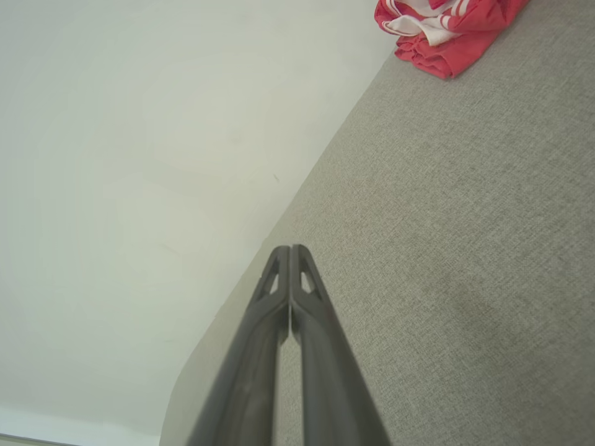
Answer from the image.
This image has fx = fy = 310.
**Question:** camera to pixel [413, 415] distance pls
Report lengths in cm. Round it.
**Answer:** 16

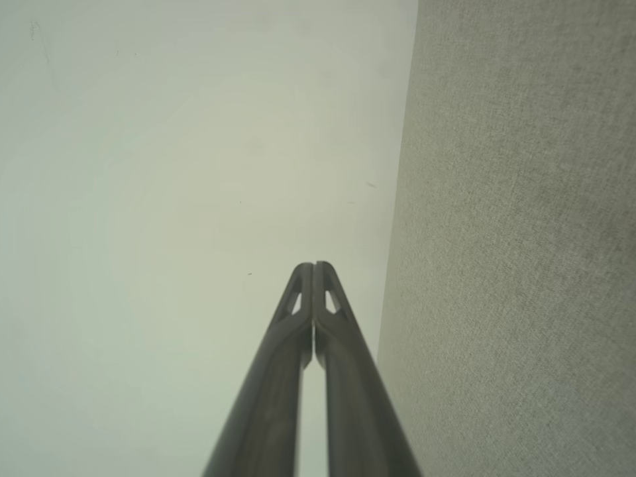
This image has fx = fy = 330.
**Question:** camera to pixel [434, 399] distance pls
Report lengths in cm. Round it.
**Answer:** 28

